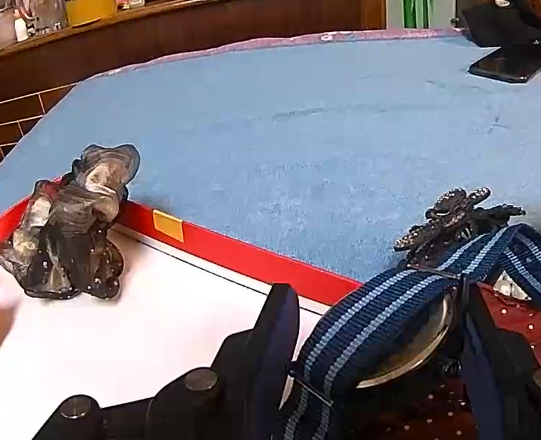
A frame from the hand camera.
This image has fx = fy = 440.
the surface at (505,346) depth estimate:
8.0 cm
the surface at (250,14) depth estimate:
76.2 cm
the surface at (492,405) depth estimate:
7.1 cm
